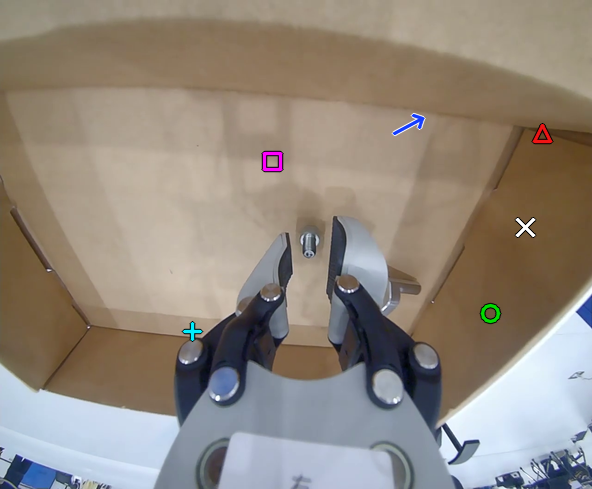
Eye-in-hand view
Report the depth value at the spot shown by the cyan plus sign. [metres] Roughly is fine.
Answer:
0.19
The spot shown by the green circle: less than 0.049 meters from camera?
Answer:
no
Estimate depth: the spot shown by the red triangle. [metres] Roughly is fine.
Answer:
0.10
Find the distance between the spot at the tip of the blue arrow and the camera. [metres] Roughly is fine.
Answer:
0.10
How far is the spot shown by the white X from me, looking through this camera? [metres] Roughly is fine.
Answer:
0.11
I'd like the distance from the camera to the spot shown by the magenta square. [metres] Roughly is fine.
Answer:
0.12
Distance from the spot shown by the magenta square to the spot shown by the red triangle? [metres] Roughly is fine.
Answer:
0.13
